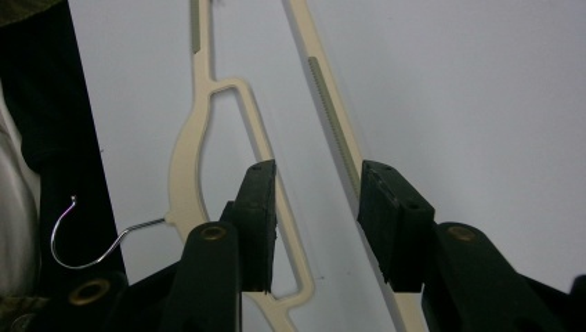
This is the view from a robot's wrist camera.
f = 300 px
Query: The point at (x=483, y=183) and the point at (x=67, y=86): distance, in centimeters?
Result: approx 34.4 cm
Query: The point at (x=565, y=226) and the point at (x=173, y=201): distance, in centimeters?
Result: approx 27.0 cm
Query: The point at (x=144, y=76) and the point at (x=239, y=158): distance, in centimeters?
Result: approx 9.0 cm
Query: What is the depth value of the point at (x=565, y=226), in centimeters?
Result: 20.7 cm or so.
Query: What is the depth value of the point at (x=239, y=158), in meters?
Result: Looks like 0.205 m.
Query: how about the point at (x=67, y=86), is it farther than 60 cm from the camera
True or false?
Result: false
